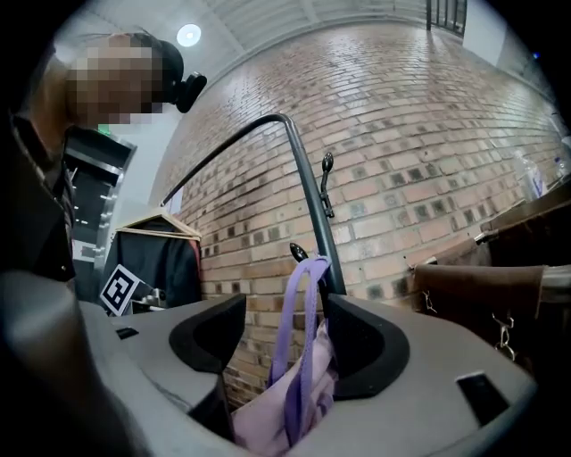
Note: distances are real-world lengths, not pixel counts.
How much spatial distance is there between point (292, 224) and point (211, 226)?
476 millimetres

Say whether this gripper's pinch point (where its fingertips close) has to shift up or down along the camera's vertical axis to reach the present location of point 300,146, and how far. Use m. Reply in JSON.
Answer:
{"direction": "up", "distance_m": 0.214}

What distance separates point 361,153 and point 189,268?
0.900m

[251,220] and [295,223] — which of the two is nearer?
[295,223]

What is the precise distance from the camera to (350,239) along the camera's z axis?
0.381 meters

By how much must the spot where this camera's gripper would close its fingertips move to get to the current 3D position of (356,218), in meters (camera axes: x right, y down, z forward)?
(0.226, -0.084, 0.280)

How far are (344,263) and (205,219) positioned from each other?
2.436 ft

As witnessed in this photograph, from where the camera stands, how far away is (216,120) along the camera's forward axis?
41.70 inches

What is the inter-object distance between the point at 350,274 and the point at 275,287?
254mm

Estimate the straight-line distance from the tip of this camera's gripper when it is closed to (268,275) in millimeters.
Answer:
389

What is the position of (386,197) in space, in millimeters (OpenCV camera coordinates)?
(316, -95, 356)

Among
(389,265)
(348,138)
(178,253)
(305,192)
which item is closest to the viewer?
(305,192)

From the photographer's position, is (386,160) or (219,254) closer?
(386,160)

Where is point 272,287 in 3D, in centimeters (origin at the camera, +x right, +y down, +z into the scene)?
(-4.5, 21.2, 45.6)

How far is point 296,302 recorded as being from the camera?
1.344 ft

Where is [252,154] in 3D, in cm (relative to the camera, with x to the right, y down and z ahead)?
(-17.1, -39.0, 65.4)

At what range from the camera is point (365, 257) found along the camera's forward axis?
0.353 m

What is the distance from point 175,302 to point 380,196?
926 mm

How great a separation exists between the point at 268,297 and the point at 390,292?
39.2 cm

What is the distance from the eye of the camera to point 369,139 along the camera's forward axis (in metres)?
0.410

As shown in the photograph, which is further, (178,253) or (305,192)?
(178,253)

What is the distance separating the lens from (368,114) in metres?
0.426

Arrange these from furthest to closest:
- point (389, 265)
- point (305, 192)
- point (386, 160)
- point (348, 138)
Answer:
point (348, 138) → point (386, 160) → point (389, 265) → point (305, 192)

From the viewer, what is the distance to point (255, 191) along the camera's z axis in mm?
585

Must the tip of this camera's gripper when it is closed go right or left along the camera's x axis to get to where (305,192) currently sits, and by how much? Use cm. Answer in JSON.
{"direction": "right", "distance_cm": 4.0}

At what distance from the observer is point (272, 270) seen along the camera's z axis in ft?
1.543

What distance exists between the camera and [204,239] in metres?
0.684
